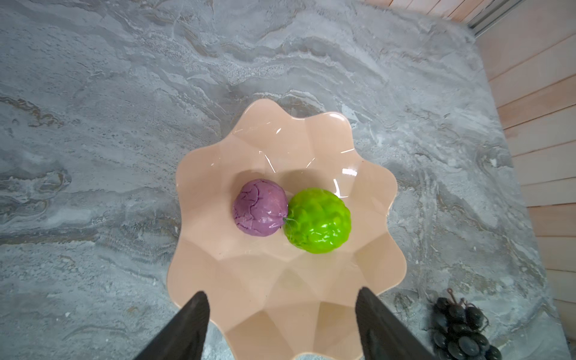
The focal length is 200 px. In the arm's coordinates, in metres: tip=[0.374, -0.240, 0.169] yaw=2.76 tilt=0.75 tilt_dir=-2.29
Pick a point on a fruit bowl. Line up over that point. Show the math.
Fruit bowl: at (283, 293)
Spot straight below the gripper: (242, 265)
Gap right in the picture ≈ 0.047 m
Gap up in the picture ≈ -0.031 m
Picture right, in the arm's axes = (cos(yaw), sin(yaw)) = (cos(2.76), sin(2.76)) = (-0.928, 0.372)
Picture up, in the arm's axes = (-sin(yaw), cos(yaw)) = (-0.372, -0.928)
Move = gap right × picture right + gap up × picture up = 0.047 × (-0.928, 0.372) + (-0.031) × (-0.372, -0.928) = (-0.032, 0.046) m
Target = tip + move = (0.374, -0.240) + (-0.032, 0.046) = (0.342, -0.194) m
Distance to move = √((-0.032)² + 0.046²) = 0.056 m
Lined up to begin with (within 0.02 m)? 0.056 ≥ 0.02, so no
